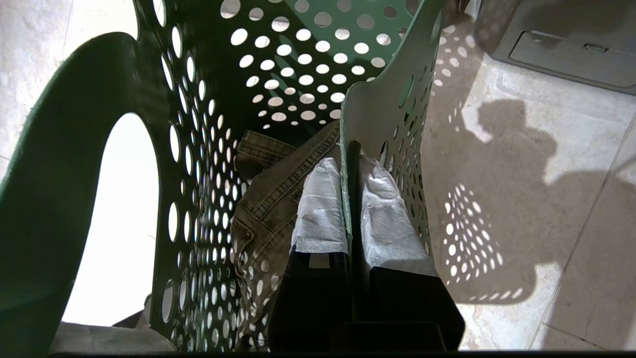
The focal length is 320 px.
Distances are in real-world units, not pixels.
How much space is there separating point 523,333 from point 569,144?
326mm

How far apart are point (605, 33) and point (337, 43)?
0.309 metres

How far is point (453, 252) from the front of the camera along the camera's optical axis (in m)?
0.585

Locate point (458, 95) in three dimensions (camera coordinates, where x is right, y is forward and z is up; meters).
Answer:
(0.245, 0.561, 0.149)

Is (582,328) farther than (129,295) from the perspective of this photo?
No

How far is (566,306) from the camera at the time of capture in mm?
523

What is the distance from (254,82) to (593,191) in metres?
0.552

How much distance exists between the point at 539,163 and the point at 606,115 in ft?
0.375

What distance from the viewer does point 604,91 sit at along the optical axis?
19.27 inches

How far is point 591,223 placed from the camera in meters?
0.506

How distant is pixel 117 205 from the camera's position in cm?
88.4

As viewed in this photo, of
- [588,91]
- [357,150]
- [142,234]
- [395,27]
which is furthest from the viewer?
[142,234]

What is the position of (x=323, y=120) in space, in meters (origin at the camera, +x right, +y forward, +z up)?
(0.003, 0.306, 0.057)

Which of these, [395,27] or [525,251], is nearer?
[395,27]

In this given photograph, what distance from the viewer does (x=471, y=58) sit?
552 mm

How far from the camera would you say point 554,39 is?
38.6 centimetres

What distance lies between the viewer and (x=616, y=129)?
48.7cm
